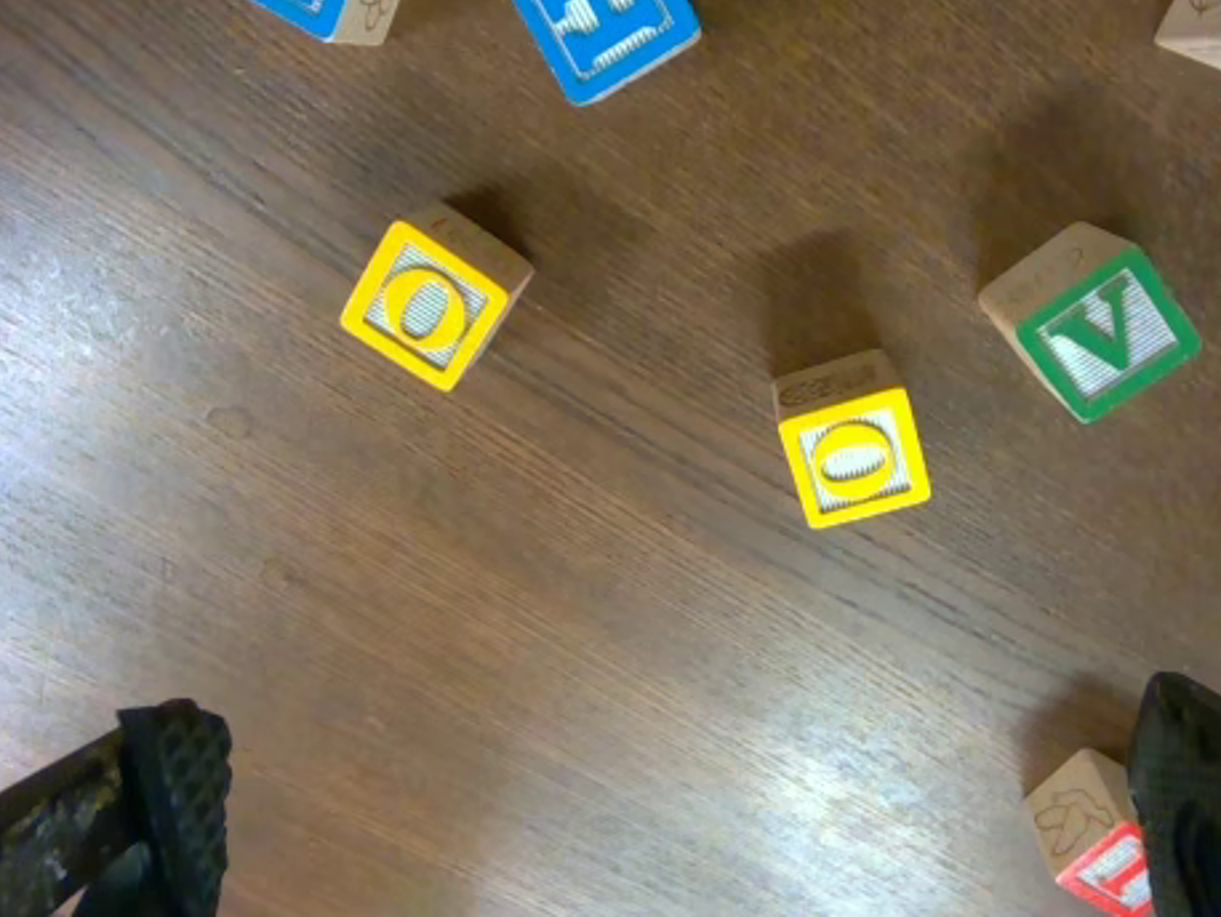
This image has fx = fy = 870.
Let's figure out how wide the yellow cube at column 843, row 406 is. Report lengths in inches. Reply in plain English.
Around 1 inch, I'd say.
